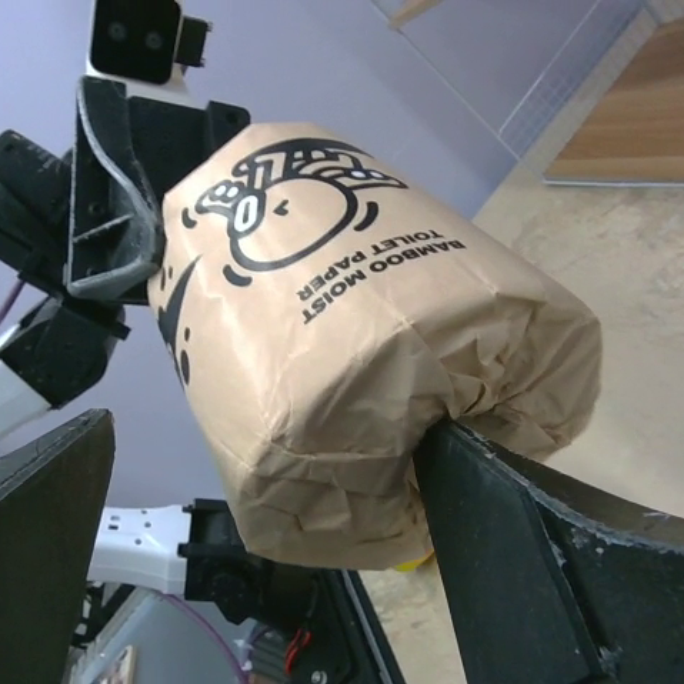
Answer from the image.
Give me the range from the camera to the tan paper-wrapped roll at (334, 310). -> About 4.6in
What's the lateral misalignment of the tan paper-wrapped roll relative to the jaws? -> Right by 0.6in
